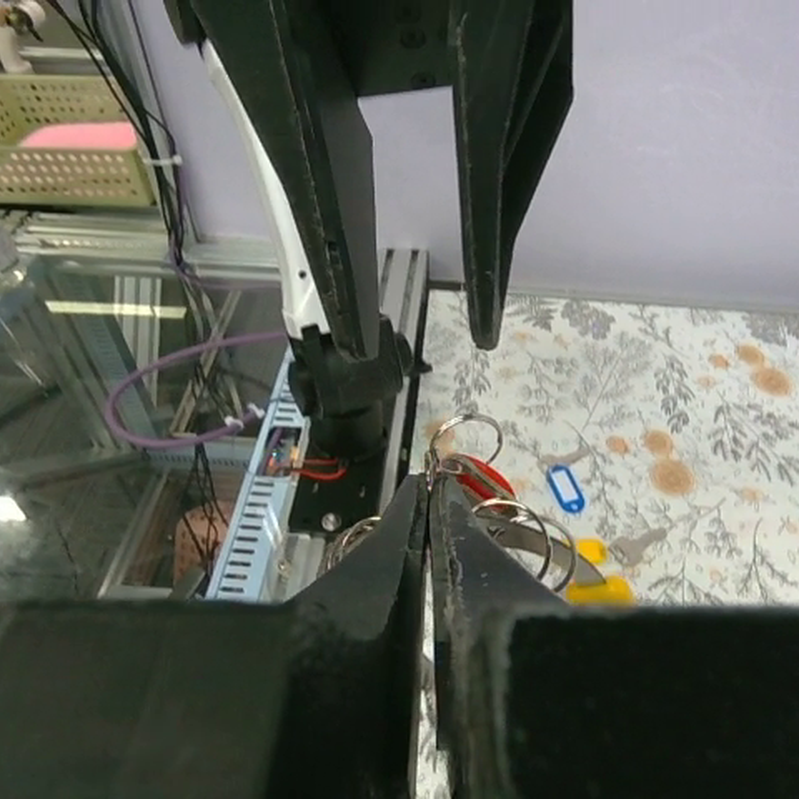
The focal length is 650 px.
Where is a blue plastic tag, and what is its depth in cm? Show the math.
Position in the image: (560, 478)
Endpoints: (554, 467), (577, 511)
Size in pixels = √((577 − 554)² + (511 − 467)²) = 50 px
Physical size ≈ 4.5 cm
Depth = focal length × physical size ÷ size in pixels = 650 × 4.5 ÷ 50 = 58.5 cm
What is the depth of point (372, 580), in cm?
8.6
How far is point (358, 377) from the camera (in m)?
0.479
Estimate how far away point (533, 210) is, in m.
0.741
